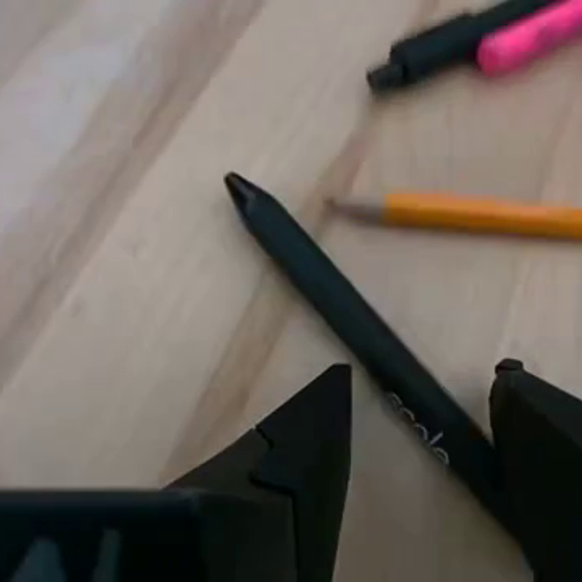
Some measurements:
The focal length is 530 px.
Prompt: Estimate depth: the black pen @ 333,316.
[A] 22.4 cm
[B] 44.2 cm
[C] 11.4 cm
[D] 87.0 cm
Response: C

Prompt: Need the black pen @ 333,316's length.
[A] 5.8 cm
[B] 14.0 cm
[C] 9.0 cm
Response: C

